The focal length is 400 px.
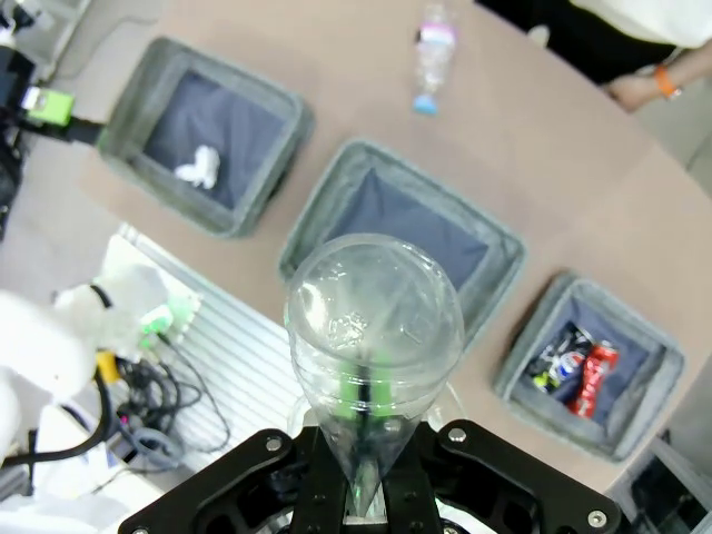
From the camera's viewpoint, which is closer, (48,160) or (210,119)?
(210,119)

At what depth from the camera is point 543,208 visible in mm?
559

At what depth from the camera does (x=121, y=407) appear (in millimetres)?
834

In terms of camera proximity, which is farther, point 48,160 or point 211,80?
point 48,160

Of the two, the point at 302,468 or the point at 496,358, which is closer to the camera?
the point at 302,468

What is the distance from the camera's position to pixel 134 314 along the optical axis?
69.0 centimetres

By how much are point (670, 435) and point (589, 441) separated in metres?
1.664

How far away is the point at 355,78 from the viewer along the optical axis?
55.5 centimetres

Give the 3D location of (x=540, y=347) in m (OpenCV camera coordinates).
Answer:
(0.292, 0.112, 0.585)

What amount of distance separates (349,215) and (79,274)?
170.0cm

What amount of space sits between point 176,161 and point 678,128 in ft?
6.171

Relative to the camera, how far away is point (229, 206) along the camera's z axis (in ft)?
1.970

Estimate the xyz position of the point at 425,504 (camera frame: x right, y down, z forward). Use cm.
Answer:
(1.7, 5.4, 8.5)

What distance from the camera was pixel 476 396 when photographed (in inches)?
24.42

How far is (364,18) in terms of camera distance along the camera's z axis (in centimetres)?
53.6

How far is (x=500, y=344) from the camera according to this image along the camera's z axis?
1.973 ft

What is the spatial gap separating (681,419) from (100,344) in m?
2.410
